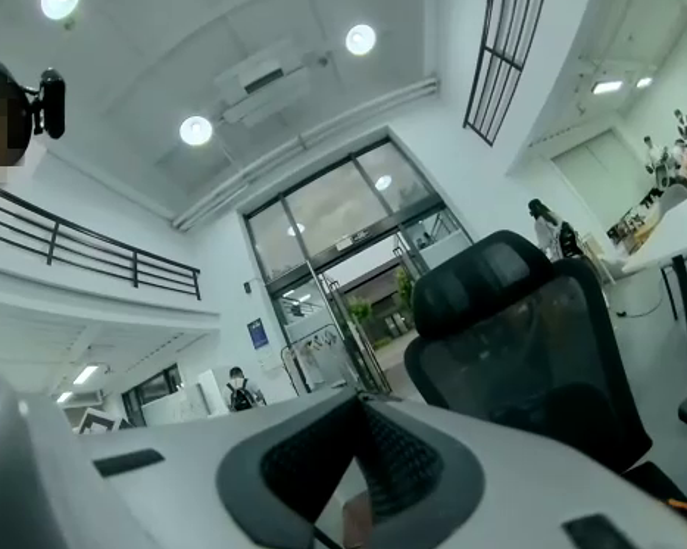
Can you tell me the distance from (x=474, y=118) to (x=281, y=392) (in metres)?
5.71

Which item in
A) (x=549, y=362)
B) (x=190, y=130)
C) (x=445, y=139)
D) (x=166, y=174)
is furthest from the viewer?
(x=166, y=174)

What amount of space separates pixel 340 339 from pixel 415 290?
2881mm

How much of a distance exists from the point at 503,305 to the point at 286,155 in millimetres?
4468

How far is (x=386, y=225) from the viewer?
3656 mm

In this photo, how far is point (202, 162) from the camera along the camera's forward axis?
13.894 ft

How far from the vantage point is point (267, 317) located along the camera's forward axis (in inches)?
139.41

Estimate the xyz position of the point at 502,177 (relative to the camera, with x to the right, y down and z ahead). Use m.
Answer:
(2.675, -1.665, 3.074)

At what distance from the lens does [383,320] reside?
4.39m

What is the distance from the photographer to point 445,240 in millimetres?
3434

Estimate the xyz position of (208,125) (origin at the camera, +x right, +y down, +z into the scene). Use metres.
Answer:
(-2.221, -2.403, 2.927)

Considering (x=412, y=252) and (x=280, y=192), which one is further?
(x=280, y=192)

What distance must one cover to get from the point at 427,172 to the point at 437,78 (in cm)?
219.2

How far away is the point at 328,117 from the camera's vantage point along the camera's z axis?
4435mm

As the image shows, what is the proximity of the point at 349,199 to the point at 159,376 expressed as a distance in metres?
6.08

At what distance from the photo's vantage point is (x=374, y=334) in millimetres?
4363

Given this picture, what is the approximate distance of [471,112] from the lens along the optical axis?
10.180 feet

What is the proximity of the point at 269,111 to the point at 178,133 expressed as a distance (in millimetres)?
1952

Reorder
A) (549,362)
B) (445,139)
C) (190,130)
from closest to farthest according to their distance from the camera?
(549,362) → (190,130) → (445,139)

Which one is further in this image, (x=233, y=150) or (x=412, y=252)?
(x=233, y=150)

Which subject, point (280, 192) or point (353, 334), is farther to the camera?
point (280, 192)

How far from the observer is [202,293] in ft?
13.03

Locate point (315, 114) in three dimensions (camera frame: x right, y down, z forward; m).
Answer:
(-0.652, -3.546, 4.292)
